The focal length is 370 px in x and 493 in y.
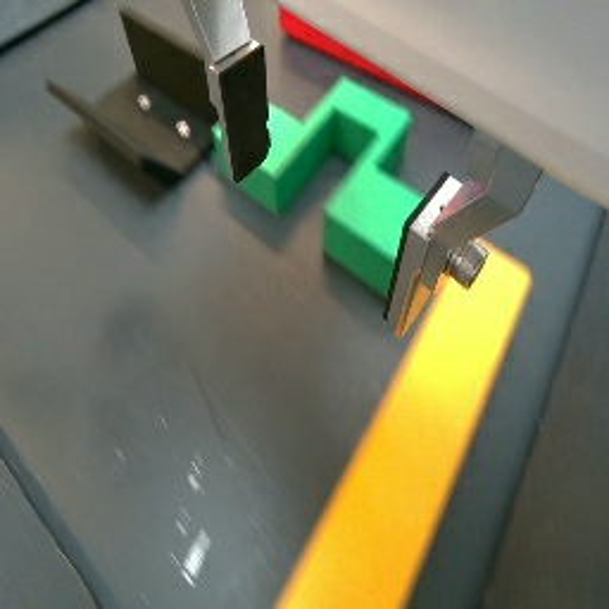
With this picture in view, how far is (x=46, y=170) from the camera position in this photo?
0.310 meters

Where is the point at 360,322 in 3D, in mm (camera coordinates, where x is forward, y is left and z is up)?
(236, -40, -9)

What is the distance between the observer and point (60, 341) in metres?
0.237

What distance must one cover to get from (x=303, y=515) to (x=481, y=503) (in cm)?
9.2

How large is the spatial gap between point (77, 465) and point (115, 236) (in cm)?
12.7

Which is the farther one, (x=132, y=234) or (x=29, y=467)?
(x=132, y=234)

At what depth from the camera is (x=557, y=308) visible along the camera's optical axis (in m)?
0.236

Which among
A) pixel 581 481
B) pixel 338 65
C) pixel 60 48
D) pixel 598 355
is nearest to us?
pixel 581 481

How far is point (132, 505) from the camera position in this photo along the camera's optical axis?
7.61 inches

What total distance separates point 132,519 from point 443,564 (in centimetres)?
15.7

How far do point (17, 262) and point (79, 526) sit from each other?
16.2cm

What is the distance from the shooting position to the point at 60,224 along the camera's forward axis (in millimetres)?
281

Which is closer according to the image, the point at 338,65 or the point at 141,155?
the point at 141,155

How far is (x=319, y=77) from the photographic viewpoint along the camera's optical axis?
1.161 ft

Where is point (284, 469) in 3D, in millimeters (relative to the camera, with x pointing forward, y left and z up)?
(199, 7, -67)

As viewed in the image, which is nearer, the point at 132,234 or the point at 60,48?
the point at 132,234

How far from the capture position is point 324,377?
0.221 meters

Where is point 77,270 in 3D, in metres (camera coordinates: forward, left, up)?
(0.262, 0.157, 0.018)

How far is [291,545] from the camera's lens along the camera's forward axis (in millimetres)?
183

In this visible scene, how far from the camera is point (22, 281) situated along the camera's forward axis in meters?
0.260

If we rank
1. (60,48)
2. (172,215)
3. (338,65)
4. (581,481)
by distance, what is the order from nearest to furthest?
(581,481)
(172,215)
(338,65)
(60,48)

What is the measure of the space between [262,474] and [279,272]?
0.102m

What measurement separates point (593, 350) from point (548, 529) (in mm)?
84
